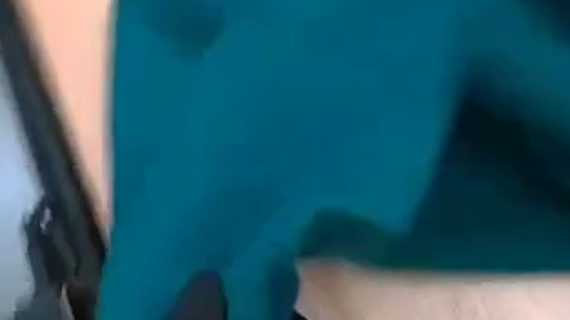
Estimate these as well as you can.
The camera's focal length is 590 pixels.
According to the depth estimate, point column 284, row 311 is eighty-seven millimetres from the camera.
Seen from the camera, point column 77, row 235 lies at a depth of two hundred ninety-six millimetres.
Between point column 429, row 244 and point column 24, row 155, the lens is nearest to point column 429, row 244.
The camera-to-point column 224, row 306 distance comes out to eighty-seven millimetres.
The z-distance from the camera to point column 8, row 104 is three hundred thirty-six millimetres.
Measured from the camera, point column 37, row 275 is two hundred fifty-seven millimetres away.
